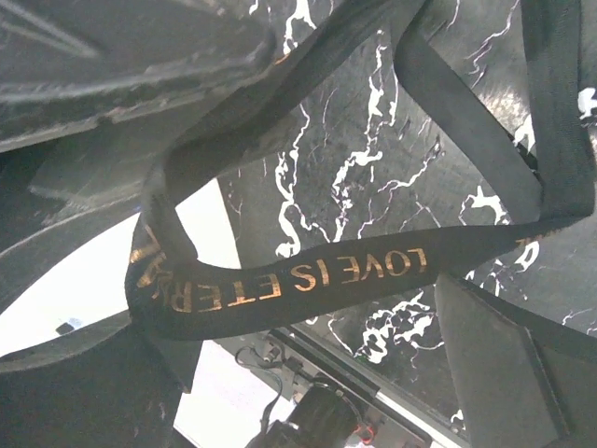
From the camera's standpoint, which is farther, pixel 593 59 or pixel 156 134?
pixel 593 59

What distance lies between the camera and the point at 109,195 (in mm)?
114

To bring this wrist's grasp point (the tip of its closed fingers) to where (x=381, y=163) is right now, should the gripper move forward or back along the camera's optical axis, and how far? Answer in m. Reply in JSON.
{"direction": "forward", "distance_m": 0.113}

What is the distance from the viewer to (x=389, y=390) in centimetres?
37.7

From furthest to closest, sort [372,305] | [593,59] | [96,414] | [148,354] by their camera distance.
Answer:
[372,305], [593,59], [148,354], [96,414]

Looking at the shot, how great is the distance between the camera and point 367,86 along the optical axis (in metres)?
0.24

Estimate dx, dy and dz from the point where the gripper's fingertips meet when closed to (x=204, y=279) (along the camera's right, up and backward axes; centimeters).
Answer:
(-3.5, 0.5, 3.3)

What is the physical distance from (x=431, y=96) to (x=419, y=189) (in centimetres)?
6.0

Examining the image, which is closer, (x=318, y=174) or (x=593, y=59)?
(x=593, y=59)

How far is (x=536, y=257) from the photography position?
0.23 meters

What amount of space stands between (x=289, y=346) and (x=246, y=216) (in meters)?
0.16

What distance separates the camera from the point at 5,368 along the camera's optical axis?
6.4 centimetres

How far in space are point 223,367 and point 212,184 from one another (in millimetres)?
299

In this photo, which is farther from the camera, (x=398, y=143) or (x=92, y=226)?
(x=398, y=143)

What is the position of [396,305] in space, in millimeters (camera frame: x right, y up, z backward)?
(78, -65, -316)

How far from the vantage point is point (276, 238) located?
363 millimetres

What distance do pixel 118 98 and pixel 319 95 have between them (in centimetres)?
19.5

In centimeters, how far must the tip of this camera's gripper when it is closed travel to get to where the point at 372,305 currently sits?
19.8

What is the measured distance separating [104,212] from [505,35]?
189mm

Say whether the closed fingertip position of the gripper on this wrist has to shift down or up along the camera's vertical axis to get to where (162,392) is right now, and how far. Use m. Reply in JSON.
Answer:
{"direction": "down", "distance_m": 0.023}

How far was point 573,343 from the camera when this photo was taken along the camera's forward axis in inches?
2.90

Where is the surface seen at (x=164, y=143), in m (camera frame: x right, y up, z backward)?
(-0.037, 0.023, -0.117)

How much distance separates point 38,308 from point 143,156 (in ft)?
2.33

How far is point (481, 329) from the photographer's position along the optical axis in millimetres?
102

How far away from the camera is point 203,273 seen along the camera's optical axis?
0.12 m

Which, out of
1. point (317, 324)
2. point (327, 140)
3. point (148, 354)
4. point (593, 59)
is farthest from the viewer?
point (317, 324)

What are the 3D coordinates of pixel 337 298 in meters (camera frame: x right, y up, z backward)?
(0.012, -0.022, -0.121)
